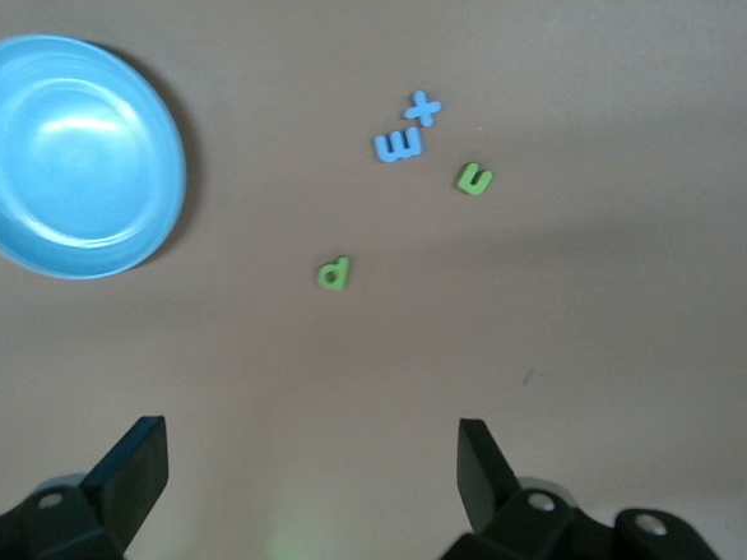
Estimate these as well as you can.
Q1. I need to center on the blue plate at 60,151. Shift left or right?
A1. left

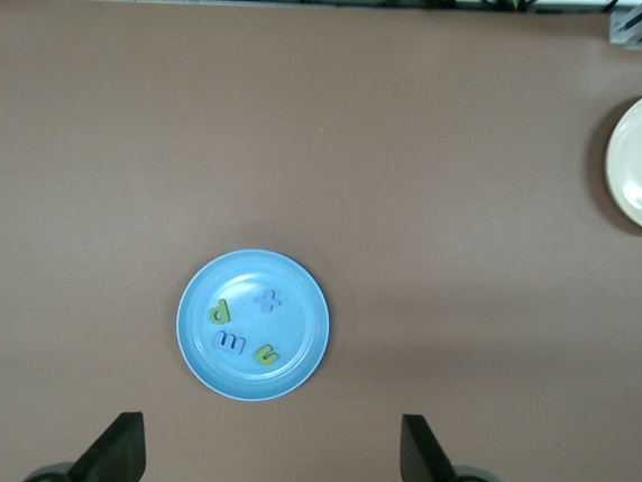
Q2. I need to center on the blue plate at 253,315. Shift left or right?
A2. left

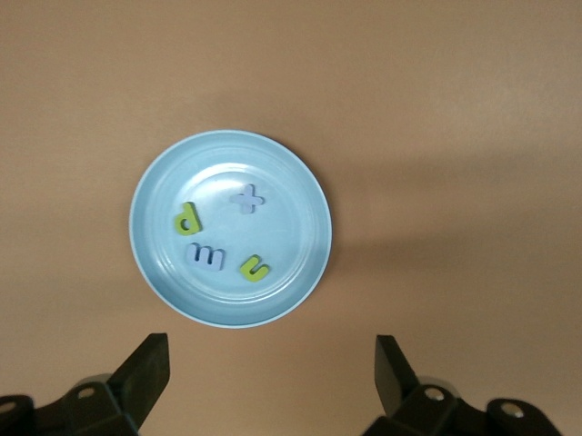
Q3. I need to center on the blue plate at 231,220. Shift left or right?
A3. left

